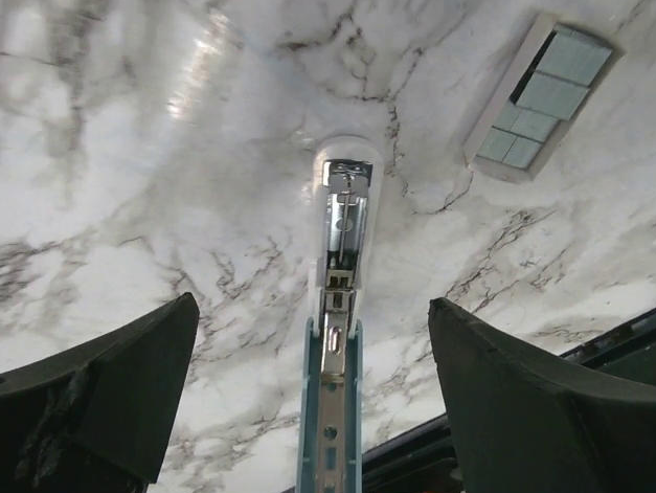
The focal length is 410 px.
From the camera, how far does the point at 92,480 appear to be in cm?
8.2

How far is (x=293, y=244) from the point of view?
207 mm

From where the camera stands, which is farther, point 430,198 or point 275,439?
point 275,439

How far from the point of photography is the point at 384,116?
0.537 feet

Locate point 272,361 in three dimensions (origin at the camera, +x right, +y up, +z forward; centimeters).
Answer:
(-3.7, -7.7, 27.3)

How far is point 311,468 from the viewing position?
18.1 cm

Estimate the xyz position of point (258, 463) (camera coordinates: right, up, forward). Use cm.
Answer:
(-6.5, -20.3, 37.8)

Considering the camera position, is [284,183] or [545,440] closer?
[545,440]

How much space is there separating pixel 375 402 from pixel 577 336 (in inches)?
5.68

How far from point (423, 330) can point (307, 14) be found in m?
0.18

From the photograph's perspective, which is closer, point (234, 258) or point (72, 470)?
point (72, 470)

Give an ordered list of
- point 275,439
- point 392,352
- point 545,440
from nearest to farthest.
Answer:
point 545,440 < point 392,352 < point 275,439

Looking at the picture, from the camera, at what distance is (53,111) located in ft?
0.54

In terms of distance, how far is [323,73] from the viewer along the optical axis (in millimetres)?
154

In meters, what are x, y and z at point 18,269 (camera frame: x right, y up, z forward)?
(-0.169, -0.013, 0.221)

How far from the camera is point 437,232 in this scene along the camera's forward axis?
20.1 cm

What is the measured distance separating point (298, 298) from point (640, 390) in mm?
182

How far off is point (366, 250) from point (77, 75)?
142 mm

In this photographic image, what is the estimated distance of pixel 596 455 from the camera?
5.7cm

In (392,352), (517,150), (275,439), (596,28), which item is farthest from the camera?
(275,439)

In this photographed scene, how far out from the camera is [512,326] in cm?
24.6

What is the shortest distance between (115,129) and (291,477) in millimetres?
364

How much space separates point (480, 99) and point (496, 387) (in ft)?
0.38
